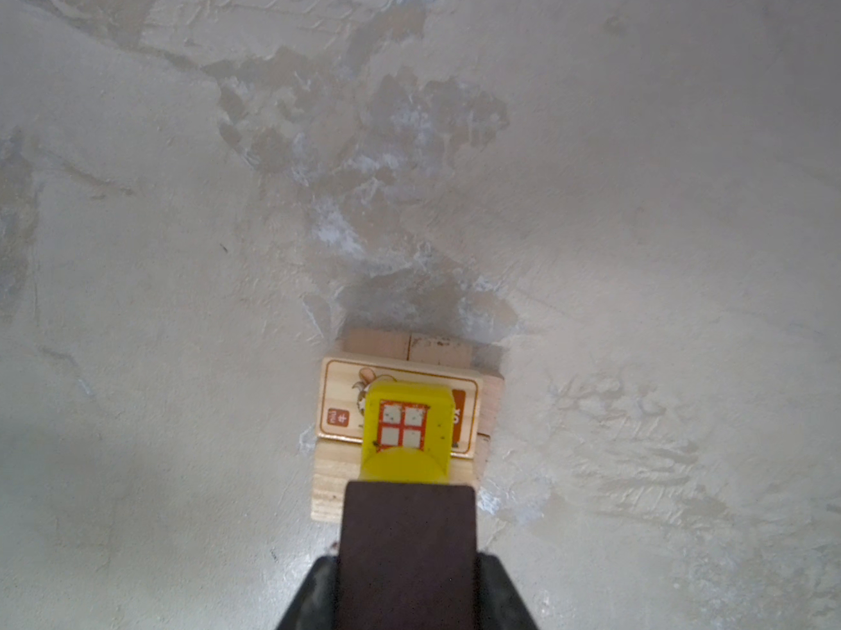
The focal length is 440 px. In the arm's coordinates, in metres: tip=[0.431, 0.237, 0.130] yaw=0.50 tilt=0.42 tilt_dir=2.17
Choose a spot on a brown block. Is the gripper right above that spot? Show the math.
Brown block: pixel (407, 561)
Spot straight below the gripper: (402, 588)
Gap right in the picture ≈ 0.001 m
Gap up in the picture ≈ 0.006 m
Picture right, in the arm's axes = (cos(yaw), sin(yaw)) = (cos(0.50), sin(0.50)) = (0.878, 0.479)
Picture up, in the arm's axes = (-sin(yaw), cos(yaw)) = (-0.479, 0.878)
Move = gap right * picture right + gap up * picture up = 0.001 * (0.878, 0.479) + 0.006 * (-0.479, 0.878) = (-0.002, 0.006) m
Target = tip + move = (0.431, 0.237) + (-0.002, 0.006) = (0.429, 0.243) m
Distance to move = sqrt((-0.002)^2 + 0.006^2) = 0.006 m
Lined up (within 0.02 m)? 0.006 < 0.02, so yes
